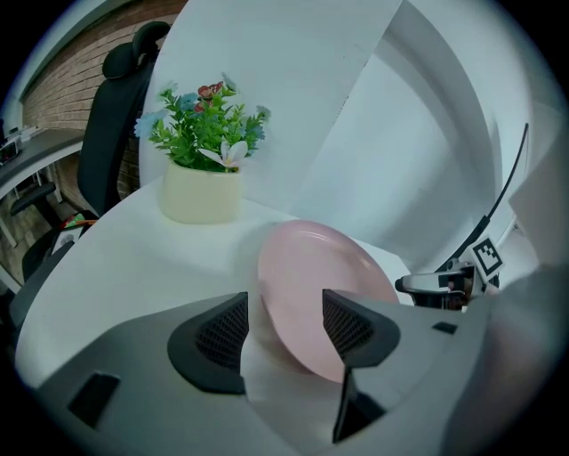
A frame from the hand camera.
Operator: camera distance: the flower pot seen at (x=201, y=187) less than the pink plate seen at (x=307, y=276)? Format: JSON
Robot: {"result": true}
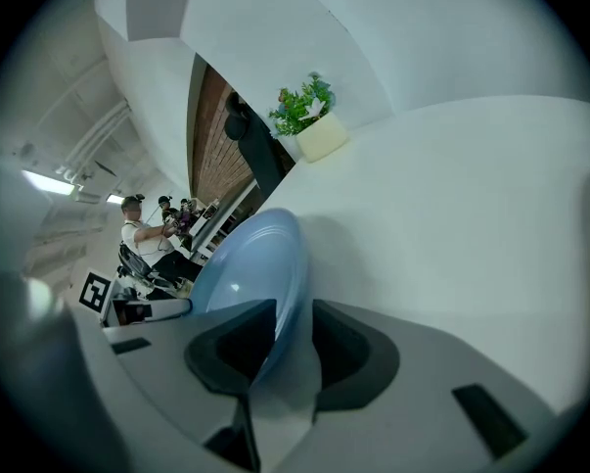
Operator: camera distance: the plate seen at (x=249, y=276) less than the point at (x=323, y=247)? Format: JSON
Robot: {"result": false}
